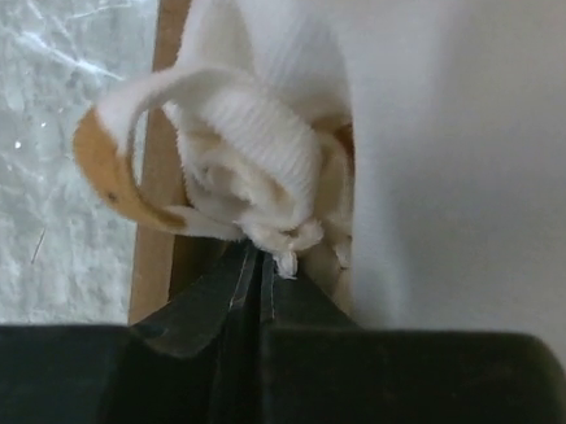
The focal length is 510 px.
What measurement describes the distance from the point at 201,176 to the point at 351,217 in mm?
37

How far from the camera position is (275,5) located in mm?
104

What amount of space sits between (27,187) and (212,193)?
0.147 metres

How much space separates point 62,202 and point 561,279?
193 mm

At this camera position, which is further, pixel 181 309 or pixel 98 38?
pixel 98 38

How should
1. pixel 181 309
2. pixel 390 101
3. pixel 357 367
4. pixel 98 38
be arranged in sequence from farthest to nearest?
pixel 98 38
pixel 390 101
pixel 181 309
pixel 357 367

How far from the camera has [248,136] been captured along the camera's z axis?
4.16 inches

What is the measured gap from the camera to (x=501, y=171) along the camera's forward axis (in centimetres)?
11.0

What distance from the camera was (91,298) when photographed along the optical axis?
22.7cm

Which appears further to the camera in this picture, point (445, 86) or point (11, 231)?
point (11, 231)

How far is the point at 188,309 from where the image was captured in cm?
8.7

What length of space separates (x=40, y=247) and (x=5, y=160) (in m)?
0.042

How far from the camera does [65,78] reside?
21.5 cm

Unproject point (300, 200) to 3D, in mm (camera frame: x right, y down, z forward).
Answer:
(4, -3, 112)

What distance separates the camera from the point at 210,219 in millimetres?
116

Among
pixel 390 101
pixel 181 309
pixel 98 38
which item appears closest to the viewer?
pixel 181 309

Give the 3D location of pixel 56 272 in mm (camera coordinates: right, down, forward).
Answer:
(-101, 27, 228)

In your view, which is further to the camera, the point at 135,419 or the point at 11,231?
the point at 11,231

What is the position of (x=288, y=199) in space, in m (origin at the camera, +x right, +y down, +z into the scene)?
(0.001, -0.003, 0.114)

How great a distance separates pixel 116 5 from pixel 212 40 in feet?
0.403

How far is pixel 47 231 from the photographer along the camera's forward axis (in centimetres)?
22.6

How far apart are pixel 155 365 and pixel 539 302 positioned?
10.0 cm

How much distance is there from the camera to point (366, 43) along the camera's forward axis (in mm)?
105
